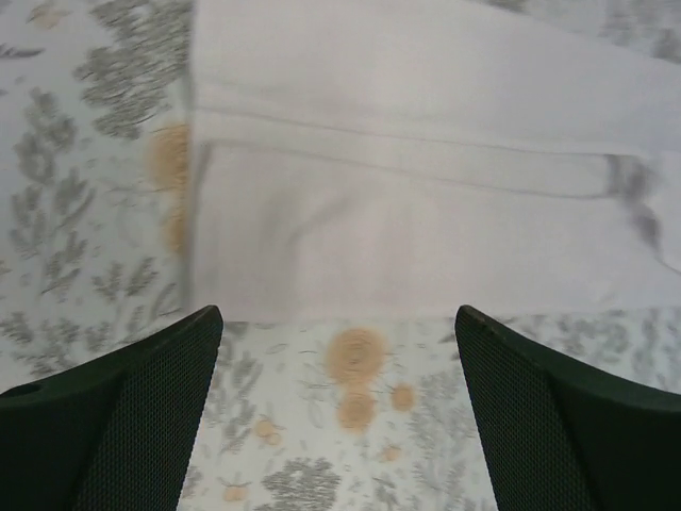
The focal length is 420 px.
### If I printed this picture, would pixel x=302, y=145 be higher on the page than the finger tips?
yes

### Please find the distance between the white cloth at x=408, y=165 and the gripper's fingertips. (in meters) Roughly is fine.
0.18 meters

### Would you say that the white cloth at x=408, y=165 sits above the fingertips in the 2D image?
yes

